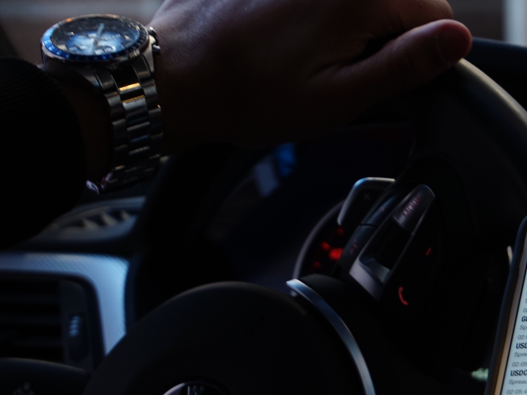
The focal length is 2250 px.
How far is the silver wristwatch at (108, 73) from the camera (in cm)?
91.6
